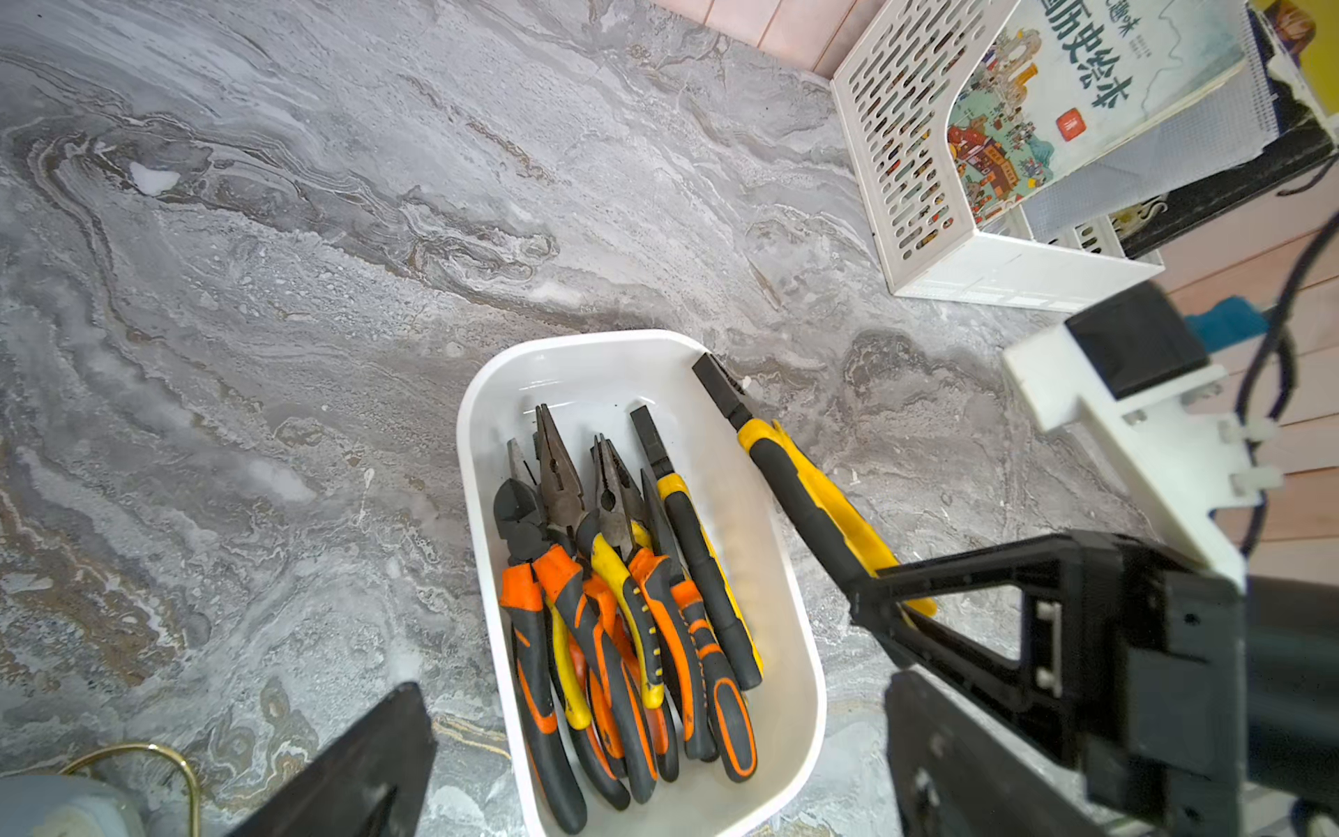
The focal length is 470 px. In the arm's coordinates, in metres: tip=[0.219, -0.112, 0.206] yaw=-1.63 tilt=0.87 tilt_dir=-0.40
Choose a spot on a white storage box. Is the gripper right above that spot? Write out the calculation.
White storage box: pixel (593, 376)
Spot straight below the gripper: (549, 644)
Error right in the image: about 0.021 m
Error up in the image: about 0.142 m
Image right, in the arm's axes = (cos(yaw), sin(yaw)) = (cos(-1.63), sin(-1.63)) = (-0.059, -0.998)
Image up, in the arm's axes = (-sin(yaw), cos(yaw)) = (0.998, -0.059)
Move = error right * image right + error up * image up = 0.021 * (-0.059, -0.998) + 0.142 * (0.998, -0.059) = (0.140, -0.029) m
Target = tip + move = (0.219, -0.112) + (0.140, -0.029) = (0.359, -0.141) m
Distance to move = sqrt(0.140^2 + (-0.029)^2) = 0.143 m
Lined up (within 0.02 m)? 0.143 >= 0.02, so no
